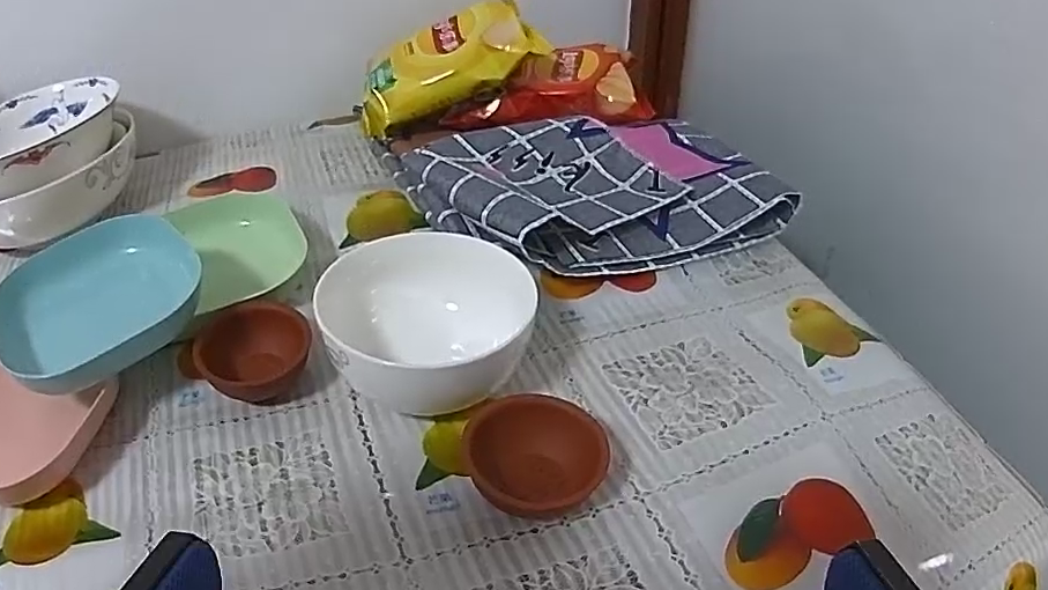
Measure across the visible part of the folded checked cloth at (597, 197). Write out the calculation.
Physical size ≈ 30.3 cm
Edge pixels: (409, 197), (801, 197)
Size in the image = 801 − 409 = 392 px
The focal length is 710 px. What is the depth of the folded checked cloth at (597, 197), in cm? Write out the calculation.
Distance from the camera = focal length × physical size / size in the image = 710 × 30.3 / 392 = 54.9 cm
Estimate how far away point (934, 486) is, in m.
0.352
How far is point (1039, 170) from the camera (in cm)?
40.8
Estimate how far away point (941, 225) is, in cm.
51.4
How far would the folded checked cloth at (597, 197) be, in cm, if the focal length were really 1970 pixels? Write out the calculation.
Distance from the camera = focal length × physical size / size in the image = 1970 × 30.3 / 392 = 152.3 cm
